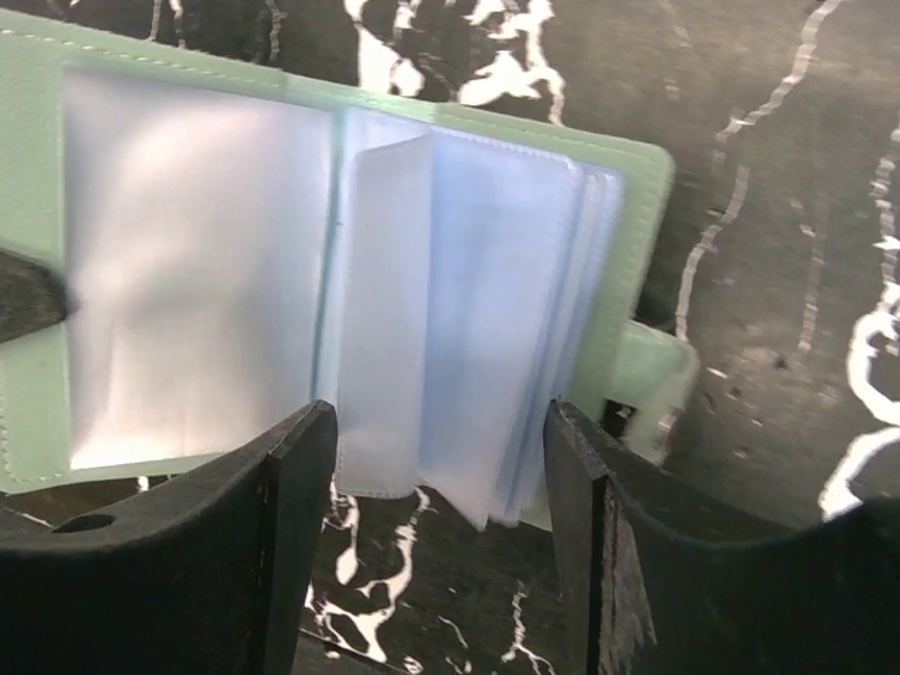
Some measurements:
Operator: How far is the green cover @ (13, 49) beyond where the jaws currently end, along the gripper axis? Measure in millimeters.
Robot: 28 millimeters
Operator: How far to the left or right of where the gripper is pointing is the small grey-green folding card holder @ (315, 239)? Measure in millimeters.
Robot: left by 29 millimeters
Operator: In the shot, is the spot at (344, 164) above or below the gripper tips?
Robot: above
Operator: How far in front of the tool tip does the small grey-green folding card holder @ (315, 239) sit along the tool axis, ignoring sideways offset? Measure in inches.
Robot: 1.3 inches
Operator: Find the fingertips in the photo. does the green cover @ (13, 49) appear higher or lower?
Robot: higher
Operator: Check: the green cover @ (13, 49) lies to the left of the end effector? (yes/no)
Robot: yes
